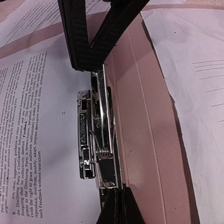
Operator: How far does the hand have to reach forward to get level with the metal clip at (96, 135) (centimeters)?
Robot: about 3.1 centimeters
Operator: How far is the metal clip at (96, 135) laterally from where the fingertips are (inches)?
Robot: 0.6 inches left
